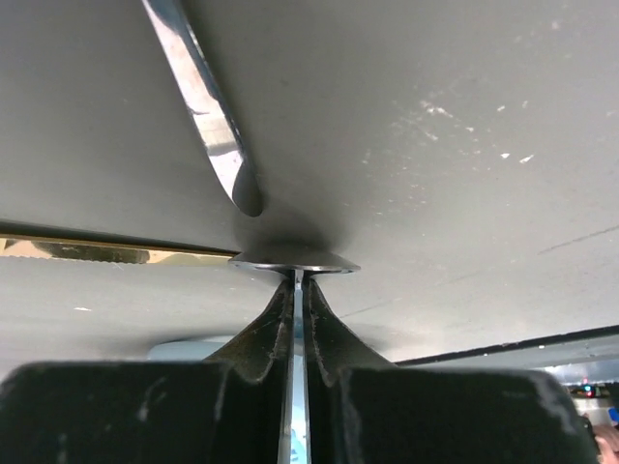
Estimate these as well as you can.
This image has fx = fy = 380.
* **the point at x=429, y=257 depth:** 127 millimetres
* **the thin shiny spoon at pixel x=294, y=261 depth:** 106 millimetres
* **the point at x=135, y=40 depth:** 50 millimetres
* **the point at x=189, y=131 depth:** 67 millimetres
